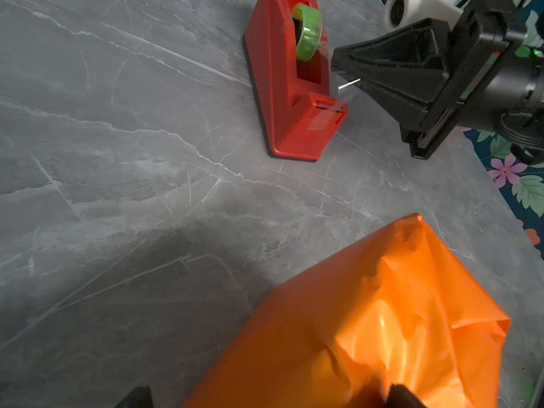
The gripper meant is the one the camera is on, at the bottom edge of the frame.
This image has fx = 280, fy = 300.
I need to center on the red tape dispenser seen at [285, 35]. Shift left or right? right
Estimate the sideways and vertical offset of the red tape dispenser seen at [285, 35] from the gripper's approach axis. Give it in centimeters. 1.0 to the right, 12.9 up
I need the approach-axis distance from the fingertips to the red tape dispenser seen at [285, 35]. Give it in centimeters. 23.6
